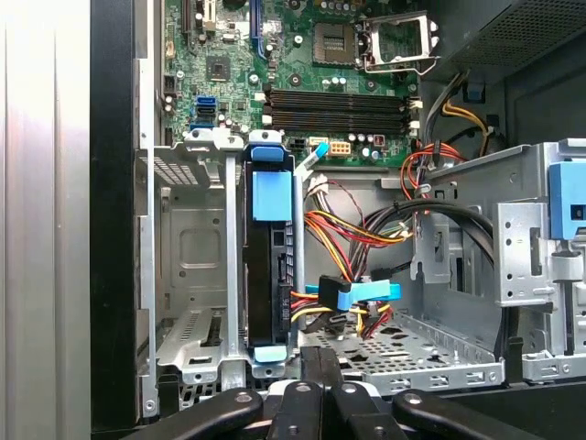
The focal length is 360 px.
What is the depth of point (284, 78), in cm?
33.8
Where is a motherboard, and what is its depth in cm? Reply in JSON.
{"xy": [255, 64], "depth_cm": 33.4}
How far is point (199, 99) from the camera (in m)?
0.319
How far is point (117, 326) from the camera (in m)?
0.162
